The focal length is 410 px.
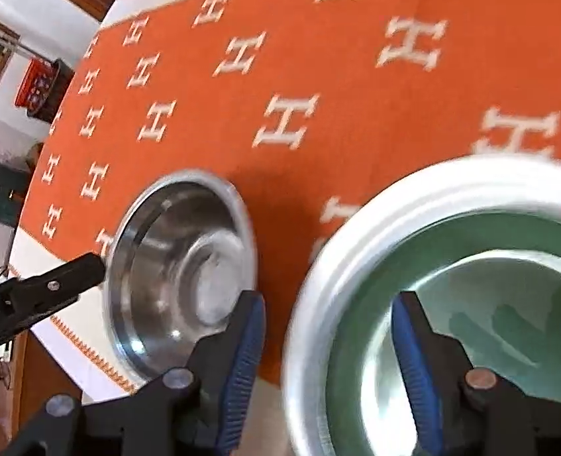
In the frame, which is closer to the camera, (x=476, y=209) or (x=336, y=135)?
(x=476, y=209)

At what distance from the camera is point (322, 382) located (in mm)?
218

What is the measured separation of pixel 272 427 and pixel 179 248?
152 millimetres

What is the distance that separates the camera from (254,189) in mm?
305

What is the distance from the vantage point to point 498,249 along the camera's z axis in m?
0.189

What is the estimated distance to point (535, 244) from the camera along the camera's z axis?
17.8cm

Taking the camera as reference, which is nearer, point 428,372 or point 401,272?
point 428,372

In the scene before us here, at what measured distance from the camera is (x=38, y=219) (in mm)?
537

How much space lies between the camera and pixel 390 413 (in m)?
0.204

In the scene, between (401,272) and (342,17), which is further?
(342,17)

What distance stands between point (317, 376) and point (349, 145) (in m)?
0.151

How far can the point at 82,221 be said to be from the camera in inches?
17.58

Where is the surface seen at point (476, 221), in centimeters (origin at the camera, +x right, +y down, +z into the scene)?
(9.8, -0.2, 18.6)

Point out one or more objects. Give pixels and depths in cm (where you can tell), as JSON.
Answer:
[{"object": "white plate", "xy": [492, 191], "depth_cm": 19.0}, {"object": "green plate", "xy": [502, 364]}, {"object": "orange cloth", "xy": [393, 85], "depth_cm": 25.9}]

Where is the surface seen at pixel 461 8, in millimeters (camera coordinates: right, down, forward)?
(129, -159, 242)

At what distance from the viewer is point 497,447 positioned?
0.057 m

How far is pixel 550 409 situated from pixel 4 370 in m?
1.891

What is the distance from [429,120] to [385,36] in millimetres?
87
